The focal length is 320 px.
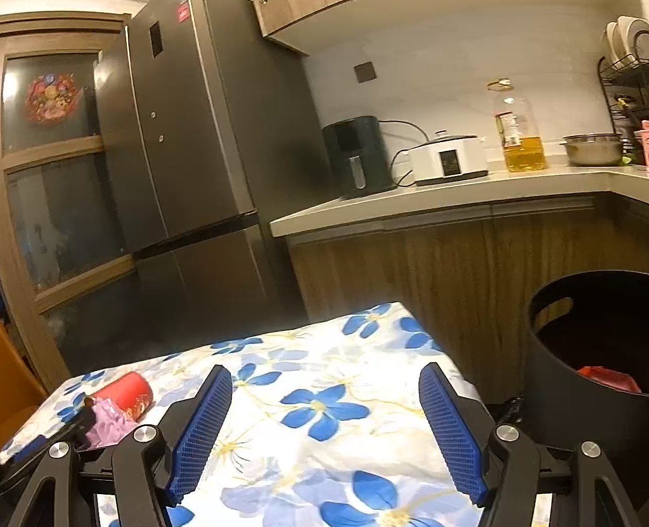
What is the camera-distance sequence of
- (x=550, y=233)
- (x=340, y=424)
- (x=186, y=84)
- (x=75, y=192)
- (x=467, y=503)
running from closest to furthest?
(x=467, y=503)
(x=340, y=424)
(x=550, y=233)
(x=186, y=84)
(x=75, y=192)

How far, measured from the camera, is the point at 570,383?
15.4 cm

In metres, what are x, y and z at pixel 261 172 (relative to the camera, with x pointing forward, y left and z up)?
(0.979, 0.201, 0.295)

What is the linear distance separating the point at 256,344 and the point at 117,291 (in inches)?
41.83

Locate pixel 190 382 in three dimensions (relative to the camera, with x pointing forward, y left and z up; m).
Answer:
(0.409, 0.195, -0.168)

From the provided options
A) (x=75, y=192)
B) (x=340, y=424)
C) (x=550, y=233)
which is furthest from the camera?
(x=75, y=192)

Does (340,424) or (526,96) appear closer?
(340,424)

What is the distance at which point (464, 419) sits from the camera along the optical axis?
7.8 cm

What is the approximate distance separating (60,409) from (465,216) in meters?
0.986

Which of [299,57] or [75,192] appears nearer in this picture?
[75,192]

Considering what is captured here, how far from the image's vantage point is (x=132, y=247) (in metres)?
1.197

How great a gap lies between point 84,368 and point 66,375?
0.327 ft

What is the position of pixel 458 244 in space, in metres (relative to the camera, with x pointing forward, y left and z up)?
(0.777, -0.347, 0.056)

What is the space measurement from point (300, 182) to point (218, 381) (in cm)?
113.3

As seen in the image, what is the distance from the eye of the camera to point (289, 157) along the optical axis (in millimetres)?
1133

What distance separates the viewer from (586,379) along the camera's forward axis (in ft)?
0.455

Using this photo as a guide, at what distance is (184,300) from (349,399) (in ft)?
3.220

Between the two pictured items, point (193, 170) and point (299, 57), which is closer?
point (193, 170)

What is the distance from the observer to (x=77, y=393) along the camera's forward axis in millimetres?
433

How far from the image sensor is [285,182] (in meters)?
1.089

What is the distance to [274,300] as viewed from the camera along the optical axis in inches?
37.90

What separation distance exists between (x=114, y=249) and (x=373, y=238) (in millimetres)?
1164

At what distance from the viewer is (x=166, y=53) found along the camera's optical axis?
804 millimetres
